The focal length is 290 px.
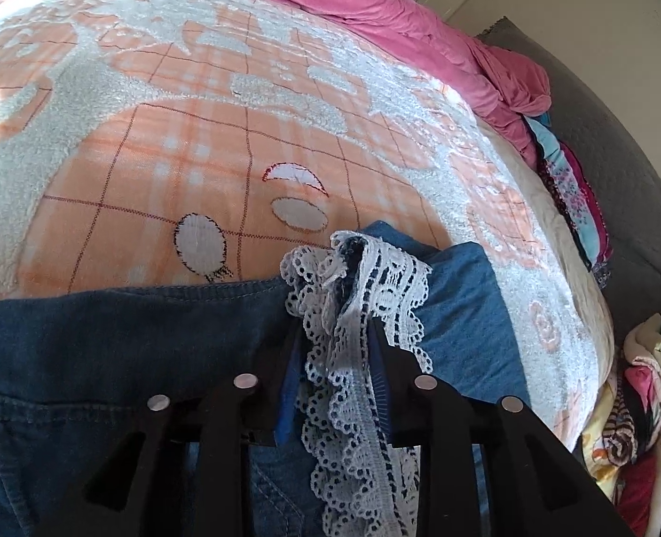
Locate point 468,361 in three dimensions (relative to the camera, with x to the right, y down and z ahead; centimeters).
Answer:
(8.2, 5.6, 15.2)

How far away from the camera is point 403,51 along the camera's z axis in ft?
1.720

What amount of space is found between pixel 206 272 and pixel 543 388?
302 millimetres

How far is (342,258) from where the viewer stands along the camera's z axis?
121mm

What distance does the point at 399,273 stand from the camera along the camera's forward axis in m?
0.130

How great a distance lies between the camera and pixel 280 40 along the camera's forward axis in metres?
0.266

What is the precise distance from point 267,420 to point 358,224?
13.8 cm

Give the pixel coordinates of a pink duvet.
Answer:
(381, 20)

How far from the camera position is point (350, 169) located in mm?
202

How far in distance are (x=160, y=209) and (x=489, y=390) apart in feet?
0.694

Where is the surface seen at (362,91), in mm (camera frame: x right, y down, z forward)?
(37, -204, 288)

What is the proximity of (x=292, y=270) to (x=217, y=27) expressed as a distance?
12.04 inches

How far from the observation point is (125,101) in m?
0.123

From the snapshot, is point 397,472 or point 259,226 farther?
point 259,226

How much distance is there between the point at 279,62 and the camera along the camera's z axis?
235mm

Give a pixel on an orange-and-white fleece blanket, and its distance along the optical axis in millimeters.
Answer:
(155, 156), 123 millimeters

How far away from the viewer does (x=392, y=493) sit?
0.282ft

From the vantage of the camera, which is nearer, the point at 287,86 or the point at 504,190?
the point at 287,86
